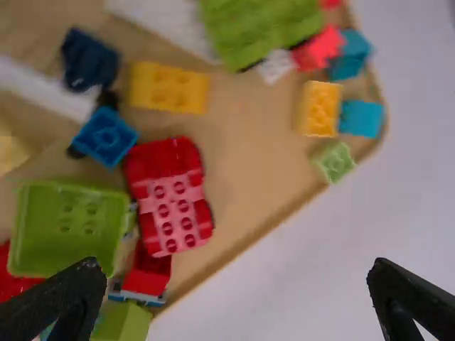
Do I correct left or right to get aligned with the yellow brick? left
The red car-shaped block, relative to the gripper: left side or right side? left
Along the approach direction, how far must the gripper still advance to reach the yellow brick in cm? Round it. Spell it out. fifteen centimetres
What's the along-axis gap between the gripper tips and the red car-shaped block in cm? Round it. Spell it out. twelve centimetres
